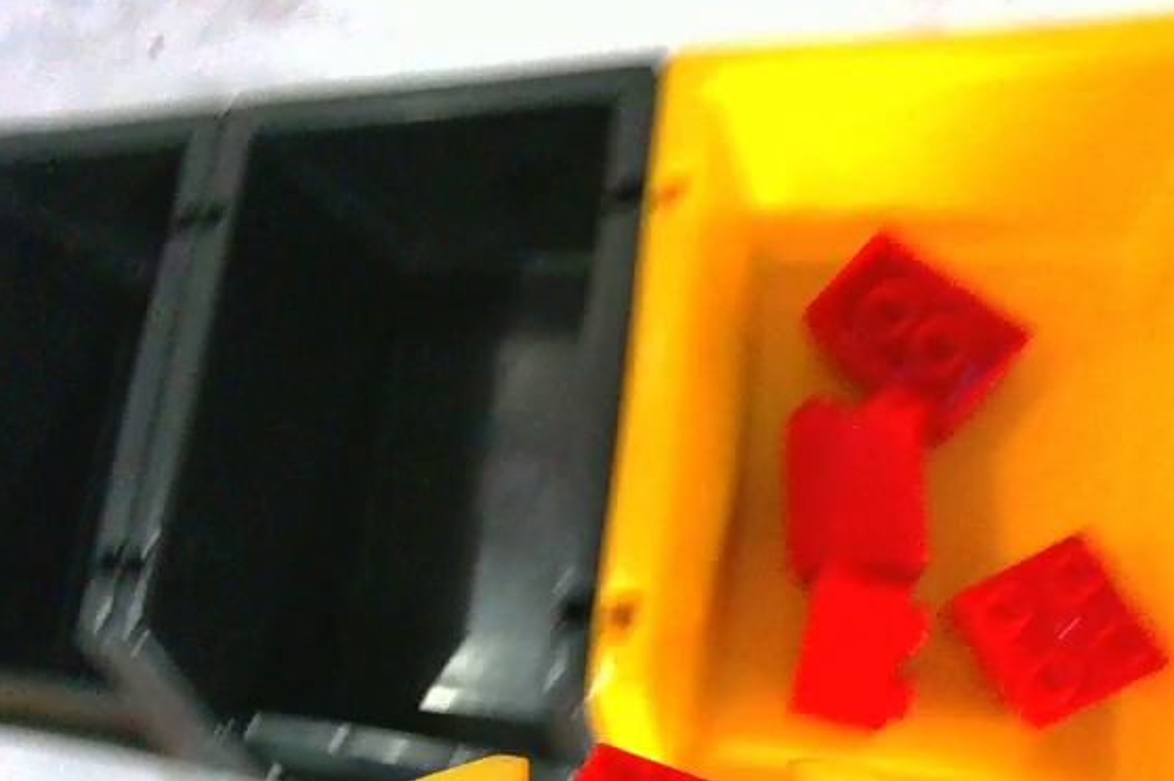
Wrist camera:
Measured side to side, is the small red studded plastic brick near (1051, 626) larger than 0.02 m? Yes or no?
yes
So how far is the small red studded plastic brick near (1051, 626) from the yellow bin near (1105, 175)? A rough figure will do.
Around 0.11 m.
